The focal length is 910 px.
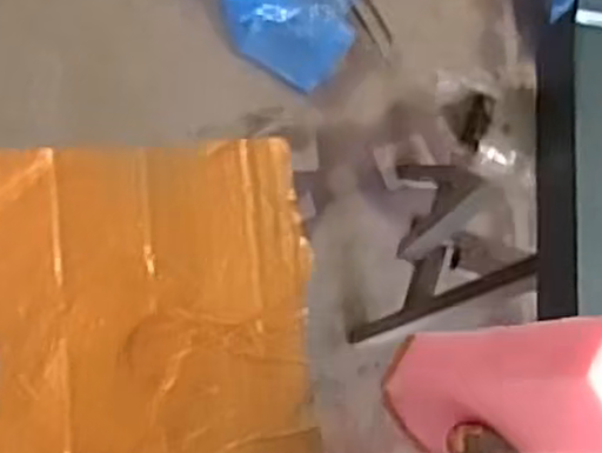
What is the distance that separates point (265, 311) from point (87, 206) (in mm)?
89

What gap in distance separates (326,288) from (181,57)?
1.495ft

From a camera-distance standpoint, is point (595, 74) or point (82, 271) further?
point (595, 74)

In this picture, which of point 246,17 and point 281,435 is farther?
point 246,17

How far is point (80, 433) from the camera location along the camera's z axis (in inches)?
14.82

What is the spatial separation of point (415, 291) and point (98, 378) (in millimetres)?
1014

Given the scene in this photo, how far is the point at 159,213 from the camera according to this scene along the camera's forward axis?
0.400 meters

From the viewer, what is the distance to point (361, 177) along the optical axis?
61.63 inches

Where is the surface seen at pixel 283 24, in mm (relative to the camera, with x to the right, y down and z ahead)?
(-29, -340, 1549)

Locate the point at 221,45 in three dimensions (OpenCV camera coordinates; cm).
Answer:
(-13.2, -30.2, 153.5)

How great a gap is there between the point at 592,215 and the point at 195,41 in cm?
94.3

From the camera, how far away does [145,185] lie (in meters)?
0.400

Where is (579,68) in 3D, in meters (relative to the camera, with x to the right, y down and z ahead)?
(0.238, -0.135, 0.783)

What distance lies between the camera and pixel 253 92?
1.516 metres

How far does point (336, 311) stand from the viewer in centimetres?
150.6

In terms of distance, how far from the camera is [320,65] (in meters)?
1.578

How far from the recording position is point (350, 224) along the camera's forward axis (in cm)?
152.9

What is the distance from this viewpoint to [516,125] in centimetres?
83.2

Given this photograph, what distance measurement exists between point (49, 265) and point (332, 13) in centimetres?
126.4

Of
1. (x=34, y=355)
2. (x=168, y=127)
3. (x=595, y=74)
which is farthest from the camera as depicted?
(x=168, y=127)

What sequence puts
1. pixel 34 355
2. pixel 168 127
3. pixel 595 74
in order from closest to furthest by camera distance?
pixel 34 355
pixel 595 74
pixel 168 127

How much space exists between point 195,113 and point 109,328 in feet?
3.774

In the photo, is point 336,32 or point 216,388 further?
point 336,32
